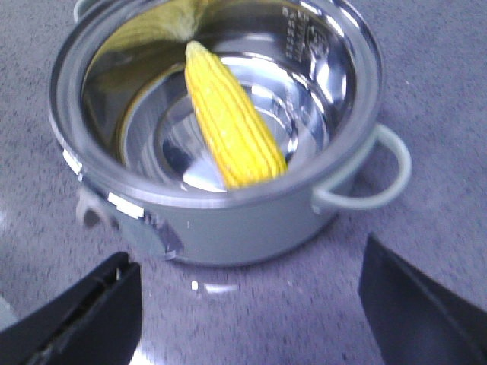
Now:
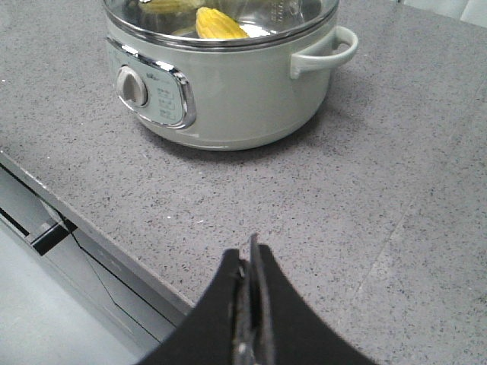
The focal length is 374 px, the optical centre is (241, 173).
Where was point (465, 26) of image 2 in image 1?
out of view
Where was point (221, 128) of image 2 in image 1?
[218, 253]
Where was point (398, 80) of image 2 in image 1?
[449, 126]
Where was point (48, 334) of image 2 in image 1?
hidden
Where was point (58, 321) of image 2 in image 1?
hidden
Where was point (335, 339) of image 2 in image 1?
on the gripper
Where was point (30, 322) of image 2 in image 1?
hidden
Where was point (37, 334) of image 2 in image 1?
hidden
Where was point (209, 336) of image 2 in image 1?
on the gripper
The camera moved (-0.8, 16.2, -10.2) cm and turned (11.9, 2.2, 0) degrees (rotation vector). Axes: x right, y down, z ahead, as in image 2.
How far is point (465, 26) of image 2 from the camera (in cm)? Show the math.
Same point in image 1: out of view, so can't triangulate
Depth by eye ≈ 61.4 cm
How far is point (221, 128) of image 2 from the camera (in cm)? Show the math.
Same point in image 1: (218, 253)
Lens distortion: small
Without the rotation = (218, 253) rotated by (-11.9, -2.2, 0) degrees = (201, 340)
Parallax in y = 340 - 128 = 212 px
Pixels from centre = 340 - 173 = 167 px
Depth = (focal length · move down - pixels from centre · move ahead) / parallax = (374 · 16.2 - 167 · (-10.2)) / 212 = (6058.8 - (-1703.4)) / 212 = 7762.2 / 212 = 36.6 cm
